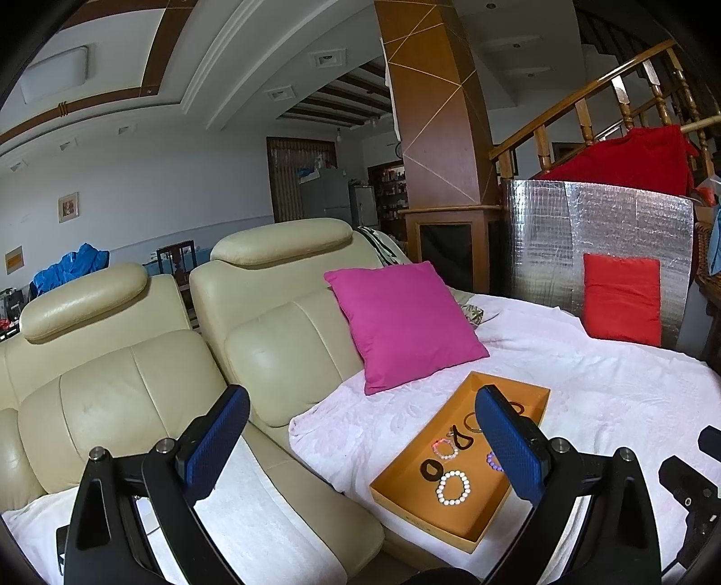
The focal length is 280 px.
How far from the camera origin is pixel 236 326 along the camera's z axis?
0.721 meters

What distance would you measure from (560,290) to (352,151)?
565.2 centimetres

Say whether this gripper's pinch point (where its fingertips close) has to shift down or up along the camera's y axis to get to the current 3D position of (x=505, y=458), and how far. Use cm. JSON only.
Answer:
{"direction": "down", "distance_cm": 2.1}

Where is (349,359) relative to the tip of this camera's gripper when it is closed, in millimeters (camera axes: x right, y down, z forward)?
(-27, 106, 632)

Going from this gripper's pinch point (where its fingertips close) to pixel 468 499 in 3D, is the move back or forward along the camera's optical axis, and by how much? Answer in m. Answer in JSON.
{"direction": "forward", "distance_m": 0.219}

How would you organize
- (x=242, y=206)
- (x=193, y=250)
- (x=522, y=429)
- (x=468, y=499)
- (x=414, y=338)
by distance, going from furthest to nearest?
1. (x=242, y=206)
2. (x=193, y=250)
3. (x=414, y=338)
4. (x=468, y=499)
5. (x=522, y=429)

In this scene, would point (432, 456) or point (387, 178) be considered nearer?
point (432, 456)

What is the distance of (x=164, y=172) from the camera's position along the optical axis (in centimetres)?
303.5

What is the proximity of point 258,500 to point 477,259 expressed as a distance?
1.185 meters

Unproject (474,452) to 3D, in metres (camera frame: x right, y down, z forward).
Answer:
(0.218, 0.272, 0.440)

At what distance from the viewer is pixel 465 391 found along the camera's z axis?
590 millimetres

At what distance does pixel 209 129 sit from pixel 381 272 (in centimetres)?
453.5

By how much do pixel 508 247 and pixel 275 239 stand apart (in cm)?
108.1

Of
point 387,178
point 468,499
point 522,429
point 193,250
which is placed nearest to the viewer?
point 522,429

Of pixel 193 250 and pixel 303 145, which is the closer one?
pixel 193 250

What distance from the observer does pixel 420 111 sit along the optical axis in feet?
3.469

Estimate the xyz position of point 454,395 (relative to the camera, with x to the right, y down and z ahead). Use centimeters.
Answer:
(20.5, 18.6, 55.0)

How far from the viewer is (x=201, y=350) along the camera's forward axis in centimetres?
71.1

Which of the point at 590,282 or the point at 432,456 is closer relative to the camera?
the point at 432,456

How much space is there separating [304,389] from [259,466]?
245 mm

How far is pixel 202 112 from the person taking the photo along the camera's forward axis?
2767 millimetres

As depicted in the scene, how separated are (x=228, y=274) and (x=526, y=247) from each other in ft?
4.193

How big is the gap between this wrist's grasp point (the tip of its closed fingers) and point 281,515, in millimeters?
413

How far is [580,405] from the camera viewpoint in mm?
463

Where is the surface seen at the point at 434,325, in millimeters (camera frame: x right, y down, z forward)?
(210, 46, 759)

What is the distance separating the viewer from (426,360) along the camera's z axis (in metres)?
0.712

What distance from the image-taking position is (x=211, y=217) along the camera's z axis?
3.750 m
